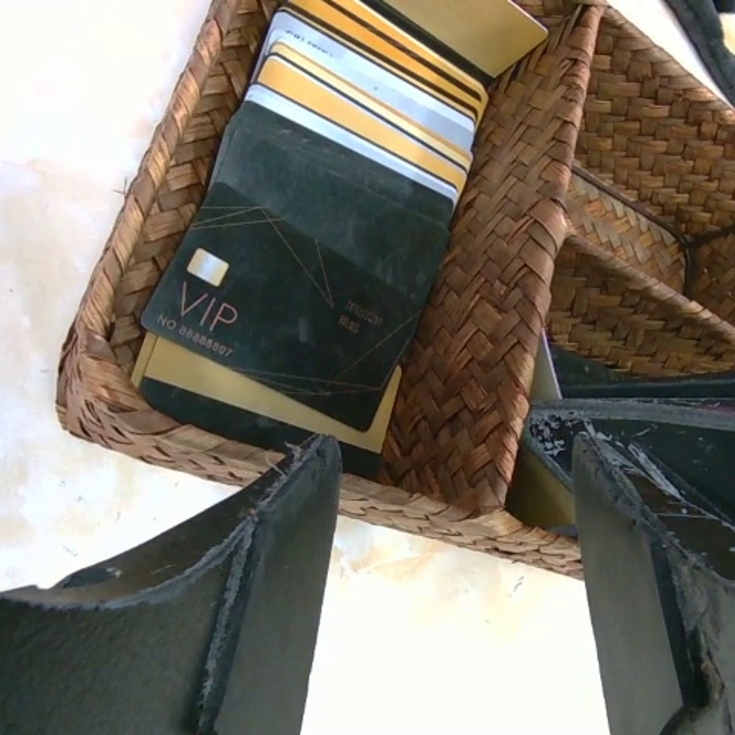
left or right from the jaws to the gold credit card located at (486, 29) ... right
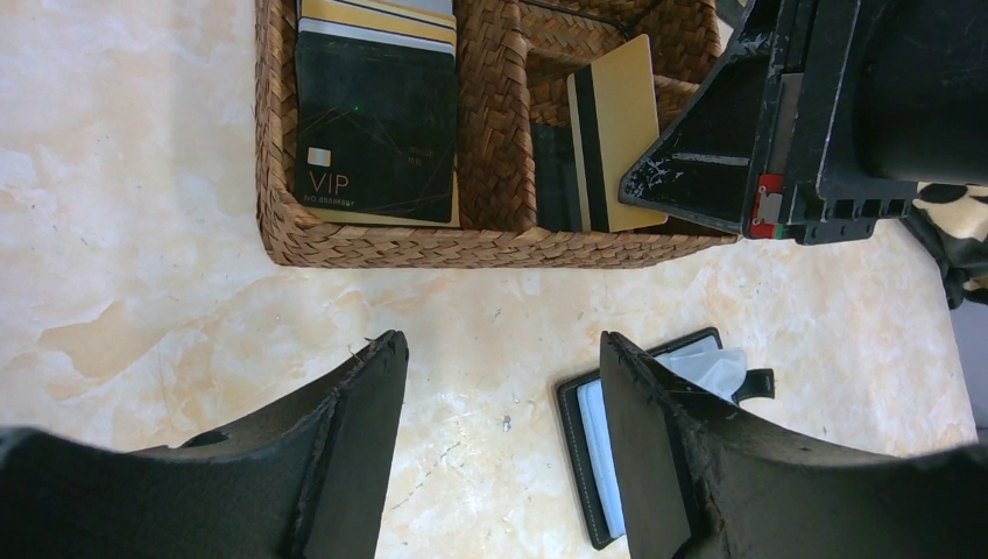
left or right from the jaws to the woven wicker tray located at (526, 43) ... right
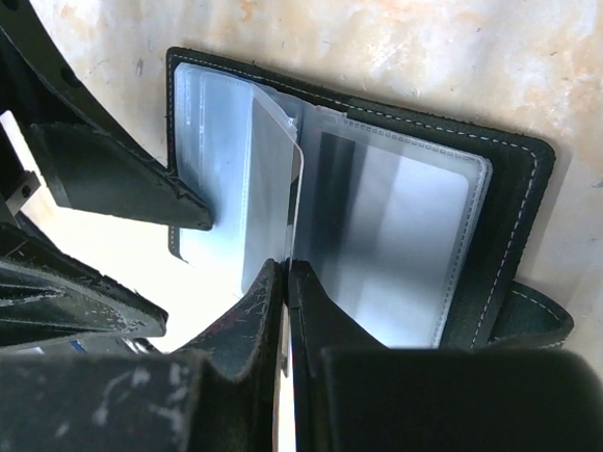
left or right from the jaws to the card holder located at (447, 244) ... right
